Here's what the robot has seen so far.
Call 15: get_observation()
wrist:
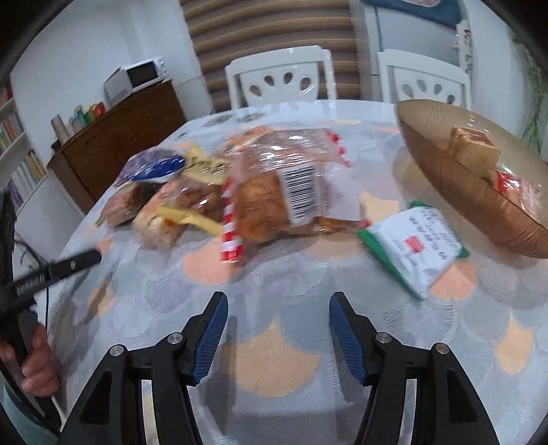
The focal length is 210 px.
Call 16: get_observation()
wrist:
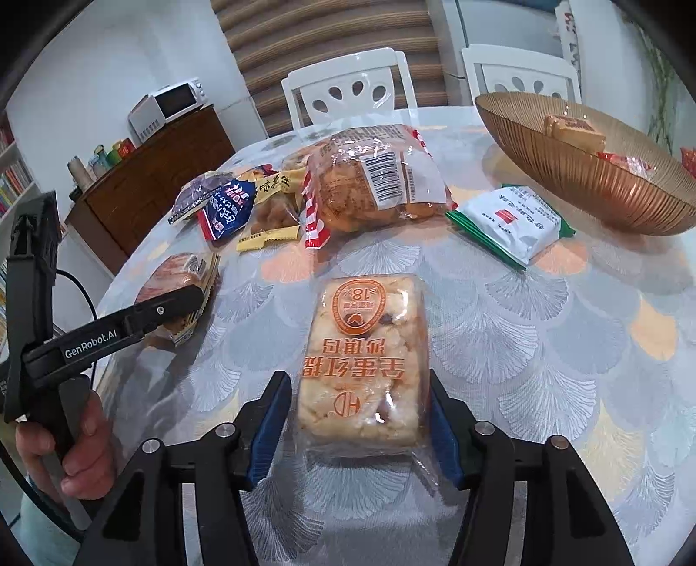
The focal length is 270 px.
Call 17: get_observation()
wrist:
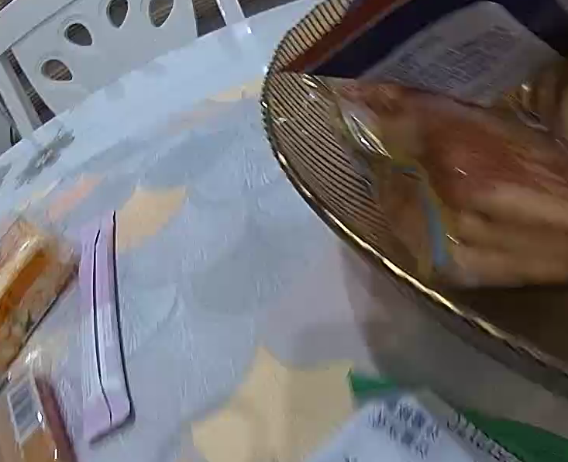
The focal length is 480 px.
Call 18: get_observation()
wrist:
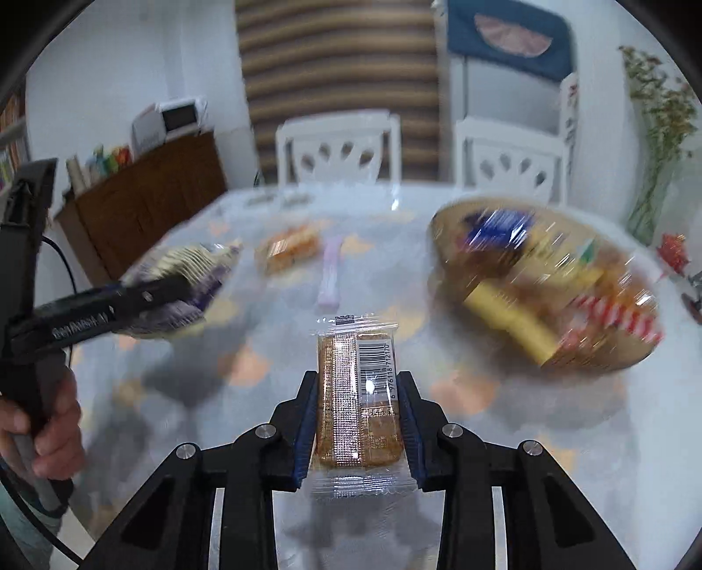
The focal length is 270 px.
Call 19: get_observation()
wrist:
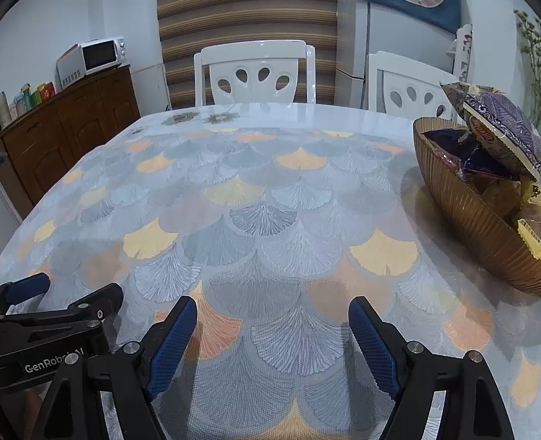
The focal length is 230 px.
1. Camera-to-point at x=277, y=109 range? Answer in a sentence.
Measured from the camera, the point at x=277, y=109 is 45.8 cm away.
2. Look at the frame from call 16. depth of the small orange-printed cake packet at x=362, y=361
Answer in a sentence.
Seen from the camera, the small orange-printed cake packet at x=362, y=361 lies at a depth of 9.5 cm.
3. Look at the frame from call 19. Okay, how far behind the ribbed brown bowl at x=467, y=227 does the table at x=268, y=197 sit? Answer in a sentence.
From the camera, the table at x=268, y=197 is more distant than the ribbed brown bowl at x=467, y=227 by 9.0 cm.
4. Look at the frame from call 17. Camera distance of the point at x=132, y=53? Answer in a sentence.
The estimated depth of the point at x=132, y=53 from the camera is 61.2 cm.
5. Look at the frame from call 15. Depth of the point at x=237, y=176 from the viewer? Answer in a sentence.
The point at x=237, y=176 appears at a camera distance of 14.0 cm.
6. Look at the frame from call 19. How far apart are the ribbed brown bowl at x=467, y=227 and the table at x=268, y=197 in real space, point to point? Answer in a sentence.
Taking depth into account, the ribbed brown bowl at x=467, y=227 and the table at x=268, y=197 are 16.9 cm apart.
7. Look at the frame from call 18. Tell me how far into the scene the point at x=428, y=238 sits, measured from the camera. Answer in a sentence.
From where the picture was taken, the point at x=428, y=238 is about 34.5 cm away.
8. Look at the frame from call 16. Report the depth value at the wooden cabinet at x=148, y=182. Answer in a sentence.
The distance between the lens and the wooden cabinet at x=148, y=182 is 93.2 cm.
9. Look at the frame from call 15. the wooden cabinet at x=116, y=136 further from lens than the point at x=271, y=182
yes
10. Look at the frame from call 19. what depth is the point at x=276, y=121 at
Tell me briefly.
The depth at the point at x=276, y=121 is 38.8 cm.
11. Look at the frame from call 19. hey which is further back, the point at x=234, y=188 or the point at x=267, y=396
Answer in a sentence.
Given the point at x=234, y=188 and the point at x=267, y=396, the farther one from the lens is the point at x=234, y=188.
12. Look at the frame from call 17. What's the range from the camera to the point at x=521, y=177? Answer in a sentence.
The distance from the camera to the point at x=521, y=177 is 10.0 cm.
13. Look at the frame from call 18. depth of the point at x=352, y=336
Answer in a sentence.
The distance between the lens and the point at x=352, y=336 is 13.7 cm.
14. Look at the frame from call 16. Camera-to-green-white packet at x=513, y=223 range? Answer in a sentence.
The distance between the lens and the green-white packet at x=513, y=223 is 13.6 cm.
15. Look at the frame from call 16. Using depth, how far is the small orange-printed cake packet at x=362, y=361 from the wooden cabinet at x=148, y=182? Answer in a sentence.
A straight line from the small orange-printed cake packet at x=362, y=361 to the wooden cabinet at x=148, y=182 would be 144.7 cm long.
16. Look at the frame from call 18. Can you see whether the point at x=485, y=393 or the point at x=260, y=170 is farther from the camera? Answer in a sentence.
Looking at the point at x=485, y=393 and the point at x=260, y=170, the one further back is the point at x=260, y=170.
